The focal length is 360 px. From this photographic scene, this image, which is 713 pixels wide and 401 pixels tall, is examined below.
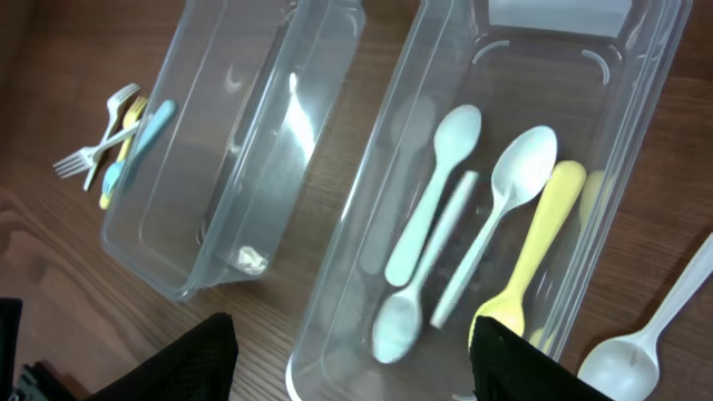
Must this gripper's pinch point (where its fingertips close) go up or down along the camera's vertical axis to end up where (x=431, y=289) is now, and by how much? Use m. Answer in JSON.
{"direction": "down", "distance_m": 0.037}

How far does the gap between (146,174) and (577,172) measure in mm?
366

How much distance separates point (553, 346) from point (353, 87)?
272mm

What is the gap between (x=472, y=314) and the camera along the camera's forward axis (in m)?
0.275

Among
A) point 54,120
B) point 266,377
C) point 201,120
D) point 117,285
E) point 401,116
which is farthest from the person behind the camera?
point 54,120

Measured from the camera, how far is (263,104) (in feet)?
0.906

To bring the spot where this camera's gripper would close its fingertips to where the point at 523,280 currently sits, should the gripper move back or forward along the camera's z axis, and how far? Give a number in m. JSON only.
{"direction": "forward", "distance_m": 0.162}

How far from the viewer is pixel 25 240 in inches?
21.59

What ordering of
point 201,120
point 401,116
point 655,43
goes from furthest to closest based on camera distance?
point 201,120 > point 401,116 > point 655,43

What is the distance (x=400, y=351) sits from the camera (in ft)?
0.933

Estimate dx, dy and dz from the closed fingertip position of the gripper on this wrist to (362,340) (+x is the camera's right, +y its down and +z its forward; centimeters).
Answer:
(0.8, 8.6, 21.4)

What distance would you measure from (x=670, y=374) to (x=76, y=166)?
68.7 centimetres

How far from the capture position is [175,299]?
10.80 inches

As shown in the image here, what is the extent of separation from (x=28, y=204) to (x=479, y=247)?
0.668m

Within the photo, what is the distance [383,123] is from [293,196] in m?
0.156

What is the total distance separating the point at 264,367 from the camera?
34.5 centimetres

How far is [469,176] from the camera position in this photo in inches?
11.43

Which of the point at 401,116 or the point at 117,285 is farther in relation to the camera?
the point at 117,285

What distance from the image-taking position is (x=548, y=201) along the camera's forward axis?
25.9 cm

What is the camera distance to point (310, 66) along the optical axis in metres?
0.309

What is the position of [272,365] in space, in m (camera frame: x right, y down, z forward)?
(-0.077, 0.158, 0.341)

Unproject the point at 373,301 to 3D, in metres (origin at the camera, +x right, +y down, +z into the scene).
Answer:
(0.018, 0.087, 0.311)

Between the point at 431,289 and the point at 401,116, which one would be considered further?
the point at 431,289

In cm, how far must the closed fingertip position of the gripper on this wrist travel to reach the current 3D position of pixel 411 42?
20.0

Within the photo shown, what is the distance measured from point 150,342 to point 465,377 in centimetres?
34.6

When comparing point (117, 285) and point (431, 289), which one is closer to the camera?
point (431, 289)

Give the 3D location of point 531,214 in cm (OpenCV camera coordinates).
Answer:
(13.4, 1.1, 27.1)
